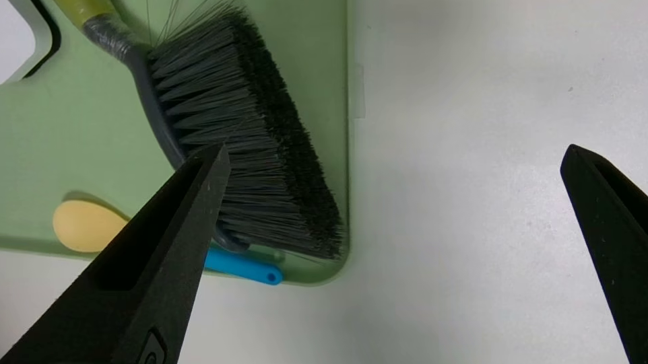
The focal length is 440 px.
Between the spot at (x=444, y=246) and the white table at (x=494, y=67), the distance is 112 mm.
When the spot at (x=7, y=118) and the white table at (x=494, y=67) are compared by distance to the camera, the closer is the white table at (x=494, y=67).
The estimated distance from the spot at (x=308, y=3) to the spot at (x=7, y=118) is 243 mm.
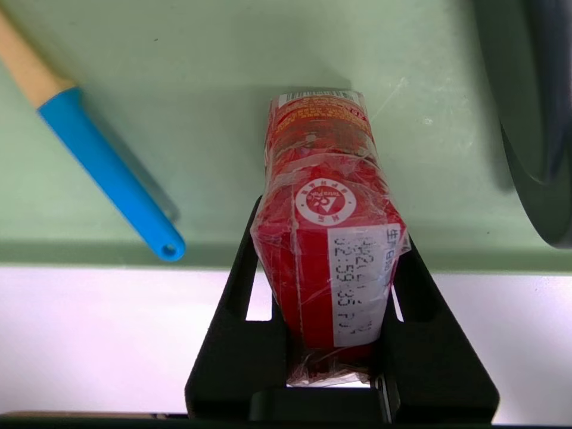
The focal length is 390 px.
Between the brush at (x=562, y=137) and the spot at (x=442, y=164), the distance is 56 mm.
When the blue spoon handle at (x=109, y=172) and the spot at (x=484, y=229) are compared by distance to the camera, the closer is the blue spoon handle at (x=109, y=172).
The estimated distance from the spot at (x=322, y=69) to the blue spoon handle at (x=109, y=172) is 93 mm.
